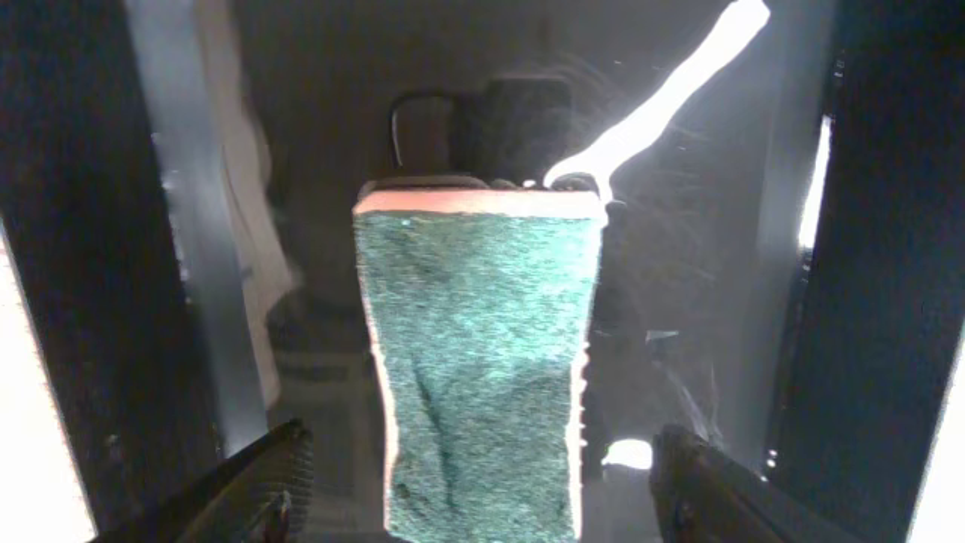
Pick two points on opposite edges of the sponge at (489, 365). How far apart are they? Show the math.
Actual size ~ 4.8 cm
Edges: (377, 365), (582, 365)
Size in the image = 582 - 377 = 205 px
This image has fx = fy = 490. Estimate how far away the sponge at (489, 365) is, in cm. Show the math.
Depth = focal length * actual size / size in the image = 490 * 4.8 / 205 = 11.5 cm
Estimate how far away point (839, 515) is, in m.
0.119
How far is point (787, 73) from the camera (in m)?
0.116
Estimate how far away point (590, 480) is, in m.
0.156
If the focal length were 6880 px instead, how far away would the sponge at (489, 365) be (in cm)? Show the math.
Depth = focal length * actual size / size in the image = 6880 * 4.8 / 205 = 161.1 cm
